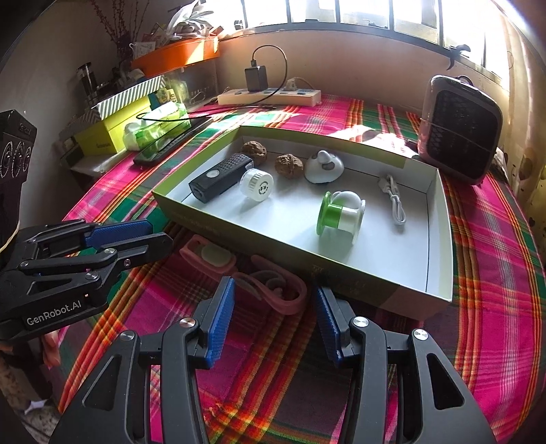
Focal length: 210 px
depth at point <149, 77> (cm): 42
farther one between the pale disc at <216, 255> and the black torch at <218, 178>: black torch
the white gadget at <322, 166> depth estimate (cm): 19
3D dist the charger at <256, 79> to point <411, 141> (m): 0.37
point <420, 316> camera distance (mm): 101
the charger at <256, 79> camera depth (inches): 16
